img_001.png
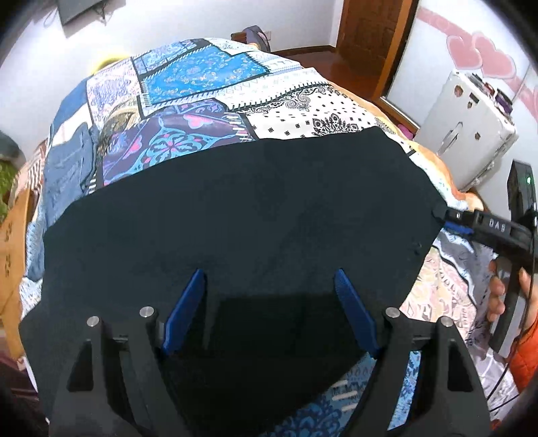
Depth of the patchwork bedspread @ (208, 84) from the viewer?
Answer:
~340 millimetres
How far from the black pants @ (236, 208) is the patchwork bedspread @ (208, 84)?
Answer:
~338 millimetres
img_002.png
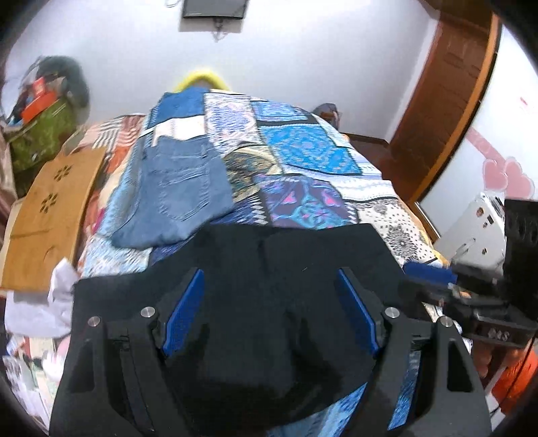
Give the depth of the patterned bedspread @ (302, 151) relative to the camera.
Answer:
~551 millimetres
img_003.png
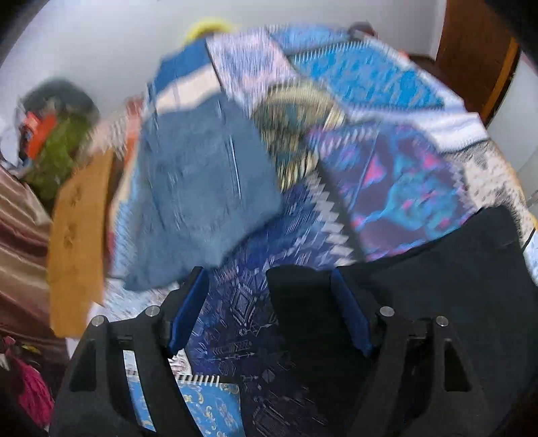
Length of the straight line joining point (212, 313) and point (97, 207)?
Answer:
~414 millimetres
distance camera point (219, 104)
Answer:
~317 millimetres
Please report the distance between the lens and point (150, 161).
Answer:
~325 millimetres
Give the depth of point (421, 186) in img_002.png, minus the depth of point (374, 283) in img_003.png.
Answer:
1143 millimetres
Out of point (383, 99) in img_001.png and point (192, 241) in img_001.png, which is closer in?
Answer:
Point (192, 241) in img_001.png
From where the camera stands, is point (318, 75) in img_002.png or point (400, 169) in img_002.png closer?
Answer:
Point (318, 75) in img_002.png
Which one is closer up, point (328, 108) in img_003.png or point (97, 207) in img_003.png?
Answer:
Point (328, 108) in img_003.png
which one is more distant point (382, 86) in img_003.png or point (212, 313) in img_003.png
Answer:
Point (382, 86) in img_003.png
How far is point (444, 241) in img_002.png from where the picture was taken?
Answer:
~906 millimetres
